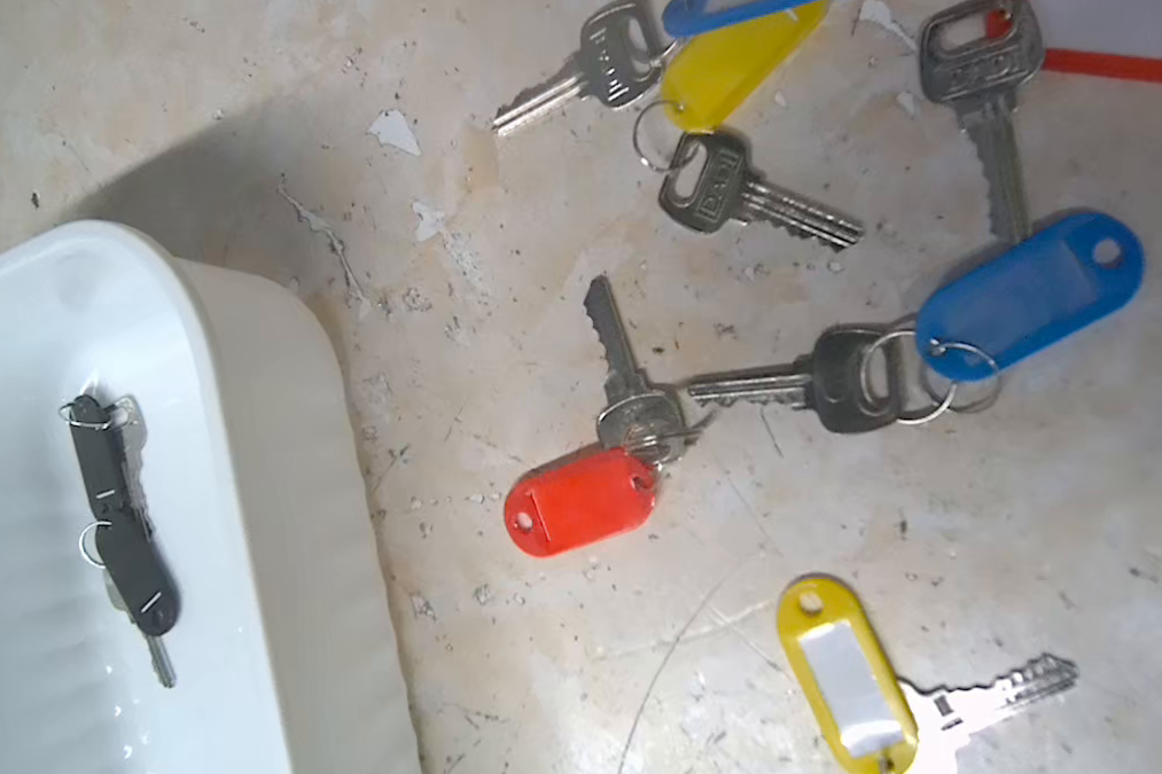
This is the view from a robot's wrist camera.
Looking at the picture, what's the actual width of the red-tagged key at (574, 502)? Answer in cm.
around 2.4 cm
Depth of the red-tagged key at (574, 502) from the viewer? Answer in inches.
around 8.7 in
